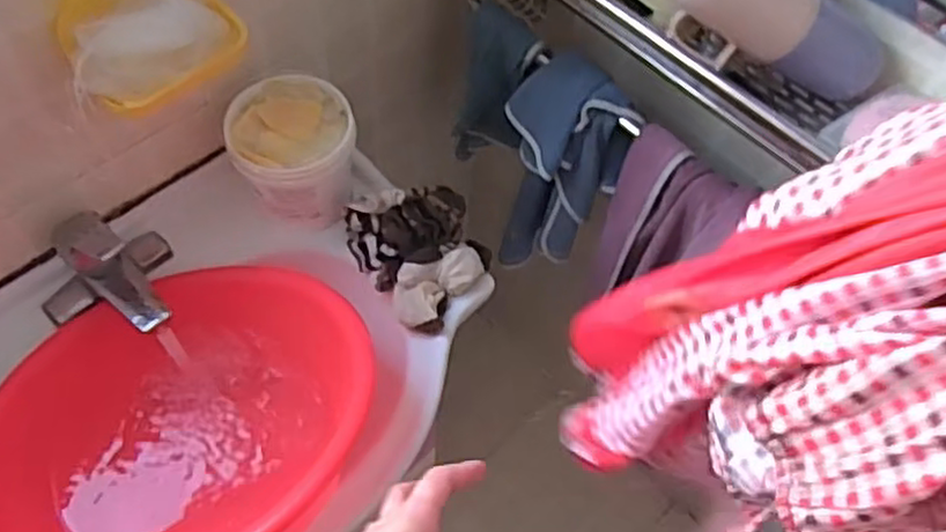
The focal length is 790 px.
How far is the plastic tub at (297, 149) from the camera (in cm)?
82.9
